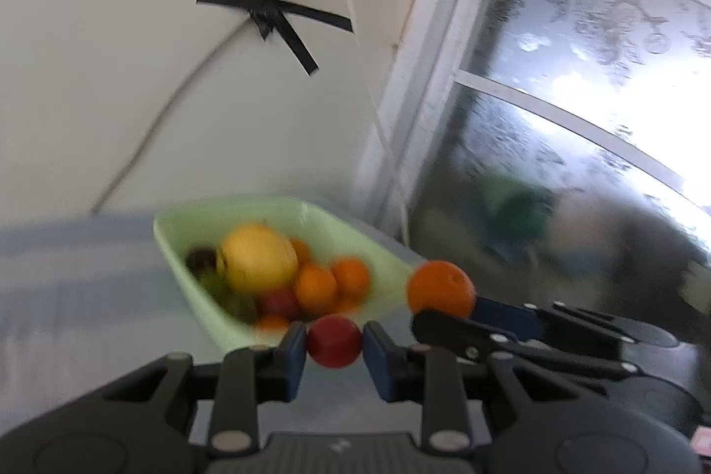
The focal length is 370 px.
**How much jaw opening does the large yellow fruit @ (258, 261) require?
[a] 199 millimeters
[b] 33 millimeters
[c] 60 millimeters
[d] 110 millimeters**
[c] 60 millimeters

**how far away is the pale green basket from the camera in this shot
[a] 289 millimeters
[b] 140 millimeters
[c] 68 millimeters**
[a] 289 millimeters

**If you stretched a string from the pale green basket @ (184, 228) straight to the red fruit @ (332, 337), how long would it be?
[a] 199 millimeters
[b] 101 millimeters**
[a] 199 millimeters

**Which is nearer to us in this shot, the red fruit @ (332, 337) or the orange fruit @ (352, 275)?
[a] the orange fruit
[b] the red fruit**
[b] the red fruit

